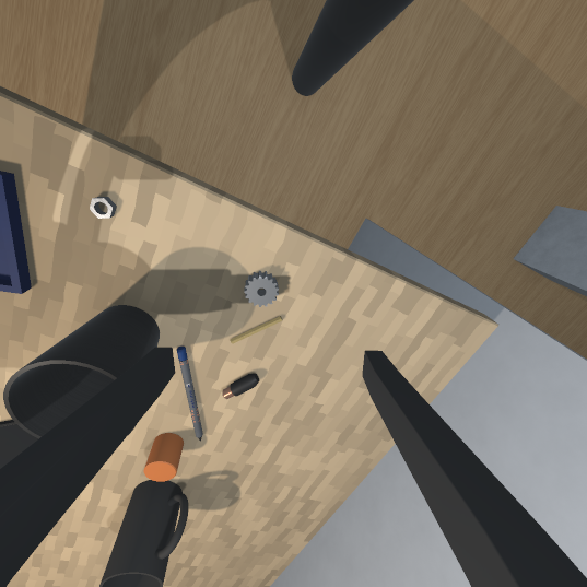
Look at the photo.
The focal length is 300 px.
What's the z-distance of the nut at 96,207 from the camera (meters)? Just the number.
0.248
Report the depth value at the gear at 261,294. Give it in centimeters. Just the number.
29.3
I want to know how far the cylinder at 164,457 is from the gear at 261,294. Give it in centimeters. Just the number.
23.3
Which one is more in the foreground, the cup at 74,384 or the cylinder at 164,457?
cup
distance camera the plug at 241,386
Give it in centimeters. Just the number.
33.7
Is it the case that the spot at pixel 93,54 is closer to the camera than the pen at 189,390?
no
